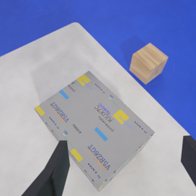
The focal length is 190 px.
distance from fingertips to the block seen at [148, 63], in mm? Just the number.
204
